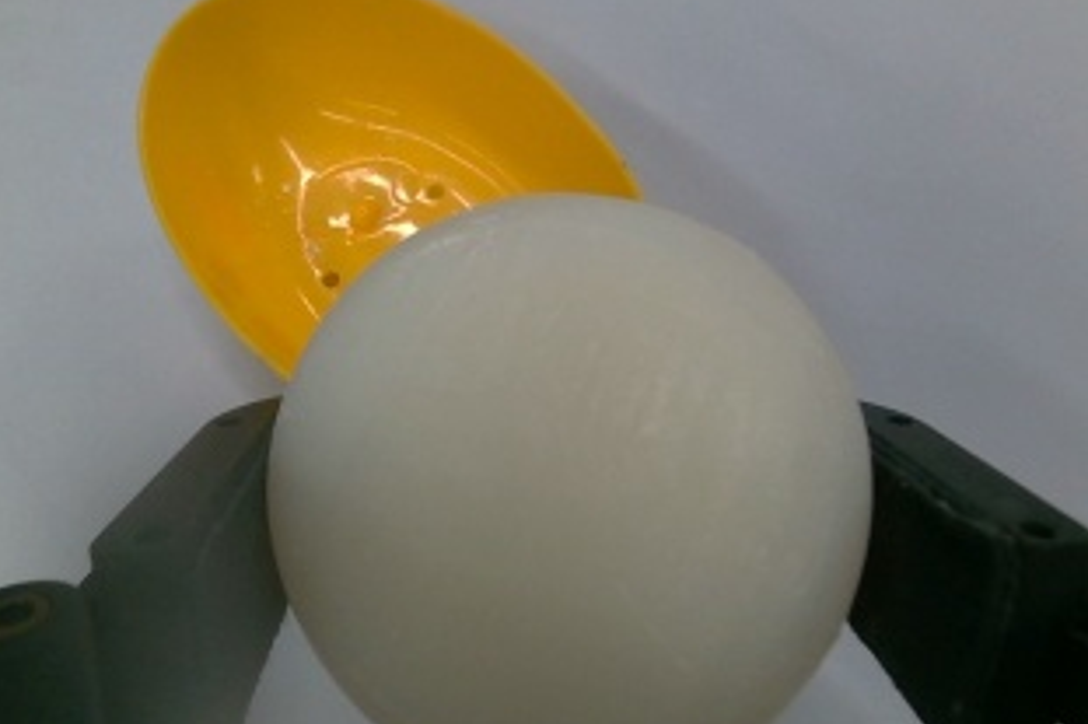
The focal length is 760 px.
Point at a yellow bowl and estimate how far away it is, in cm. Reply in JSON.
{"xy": [362, 152], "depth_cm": 17.8}
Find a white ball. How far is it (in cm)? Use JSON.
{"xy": [571, 505], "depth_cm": 6.4}
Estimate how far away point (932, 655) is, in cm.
7.4
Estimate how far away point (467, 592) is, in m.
0.07
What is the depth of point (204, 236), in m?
0.16
